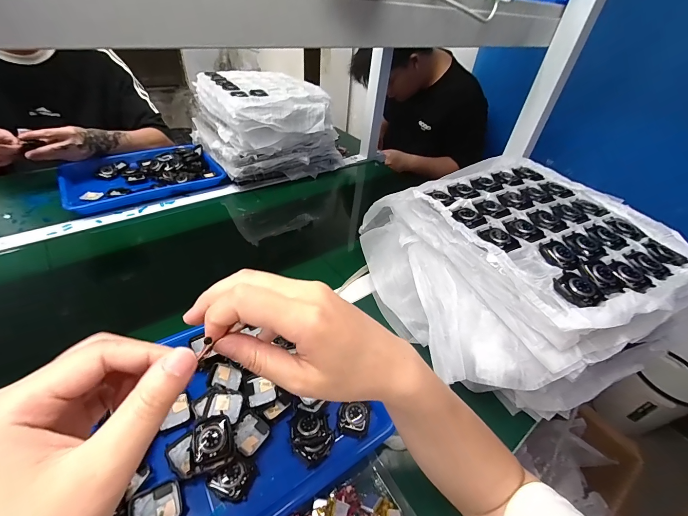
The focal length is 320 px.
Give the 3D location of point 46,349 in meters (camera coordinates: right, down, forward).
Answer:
(-1.082, 0.332, 1.157)

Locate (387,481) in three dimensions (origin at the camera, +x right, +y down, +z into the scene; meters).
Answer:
(0.046, 0.238, 0.338)

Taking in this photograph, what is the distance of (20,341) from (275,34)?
4.448 feet

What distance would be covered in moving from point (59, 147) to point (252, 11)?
547 millimetres

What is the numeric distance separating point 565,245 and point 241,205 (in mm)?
682

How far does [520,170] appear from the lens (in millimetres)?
520

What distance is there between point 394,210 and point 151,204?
53.3 centimetres

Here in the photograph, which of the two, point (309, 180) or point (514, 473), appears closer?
point (514, 473)

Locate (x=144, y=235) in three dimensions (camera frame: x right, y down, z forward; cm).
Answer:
(-71.5, -8.1, 114.1)

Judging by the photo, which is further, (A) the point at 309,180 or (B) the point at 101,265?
(B) the point at 101,265

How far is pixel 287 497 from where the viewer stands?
1.046 ft

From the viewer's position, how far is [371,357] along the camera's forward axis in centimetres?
19.8

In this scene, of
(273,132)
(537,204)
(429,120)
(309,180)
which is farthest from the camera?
(429,120)

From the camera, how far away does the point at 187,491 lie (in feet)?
1.023

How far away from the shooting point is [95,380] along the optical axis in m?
0.145

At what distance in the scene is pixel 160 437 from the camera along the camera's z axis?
1.102 feet

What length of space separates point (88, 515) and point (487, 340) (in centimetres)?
37.3

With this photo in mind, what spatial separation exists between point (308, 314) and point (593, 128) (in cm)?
86.1

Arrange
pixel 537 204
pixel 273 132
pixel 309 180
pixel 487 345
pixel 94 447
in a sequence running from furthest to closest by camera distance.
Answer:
pixel 309 180 > pixel 273 132 > pixel 537 204 > pixel 487 345 > pixel 94 447

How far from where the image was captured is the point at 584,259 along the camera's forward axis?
371 millimetres

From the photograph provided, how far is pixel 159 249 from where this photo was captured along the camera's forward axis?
115.0cm

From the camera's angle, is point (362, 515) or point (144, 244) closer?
point (362, 515)

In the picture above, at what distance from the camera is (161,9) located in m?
0.433
